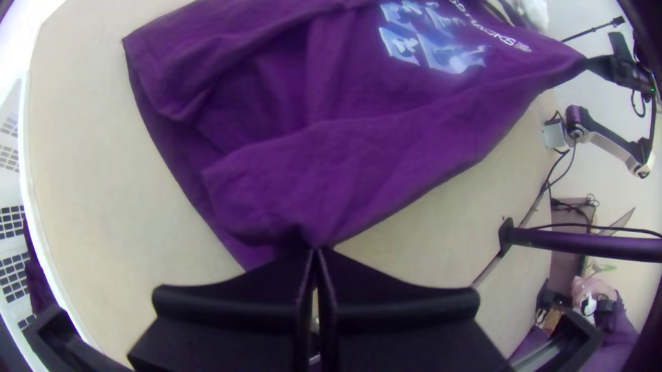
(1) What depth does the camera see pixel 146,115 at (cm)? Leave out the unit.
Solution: 17.6
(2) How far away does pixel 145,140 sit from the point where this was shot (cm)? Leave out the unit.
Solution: 18.2
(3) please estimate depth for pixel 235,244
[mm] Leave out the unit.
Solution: 192
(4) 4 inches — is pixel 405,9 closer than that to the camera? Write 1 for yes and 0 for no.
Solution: 0
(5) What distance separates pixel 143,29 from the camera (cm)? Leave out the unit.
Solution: 16.6
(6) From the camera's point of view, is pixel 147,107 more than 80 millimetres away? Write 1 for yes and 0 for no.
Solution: 1
